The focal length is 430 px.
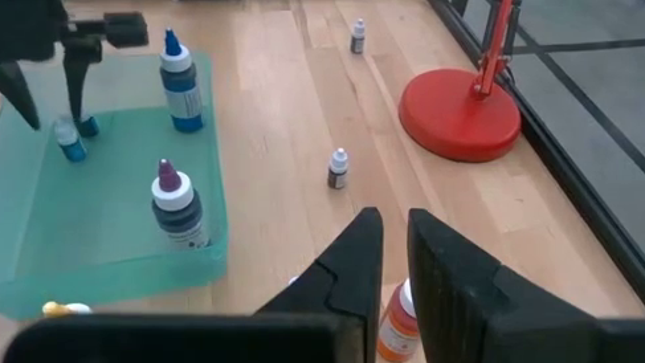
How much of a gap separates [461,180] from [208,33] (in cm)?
40.5

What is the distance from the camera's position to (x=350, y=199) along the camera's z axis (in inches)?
17.28

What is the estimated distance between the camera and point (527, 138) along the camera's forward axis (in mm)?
511

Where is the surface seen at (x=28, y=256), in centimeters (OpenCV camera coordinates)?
(-24.5, 6.2, 37.7)

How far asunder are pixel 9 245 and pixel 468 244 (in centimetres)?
40.4

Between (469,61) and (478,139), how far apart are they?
0.667 feet

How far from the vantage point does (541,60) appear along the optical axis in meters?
2.356

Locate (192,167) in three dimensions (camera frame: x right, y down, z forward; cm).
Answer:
(-13.3, -1.5, 45.4)

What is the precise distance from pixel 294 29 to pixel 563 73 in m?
2.181

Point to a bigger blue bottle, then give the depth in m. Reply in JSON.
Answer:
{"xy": [179, 82], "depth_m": 0.432}

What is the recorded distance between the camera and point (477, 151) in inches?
18.54

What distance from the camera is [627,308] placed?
375 mm

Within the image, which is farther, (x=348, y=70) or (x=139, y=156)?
(x=348, y=70)

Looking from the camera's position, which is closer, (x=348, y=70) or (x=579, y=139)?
(x=348, y=70)

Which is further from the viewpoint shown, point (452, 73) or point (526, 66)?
point (526, 66)

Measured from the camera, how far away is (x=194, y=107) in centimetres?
46.4

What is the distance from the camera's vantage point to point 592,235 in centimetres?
42.6

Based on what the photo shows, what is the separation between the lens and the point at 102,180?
43.5cm
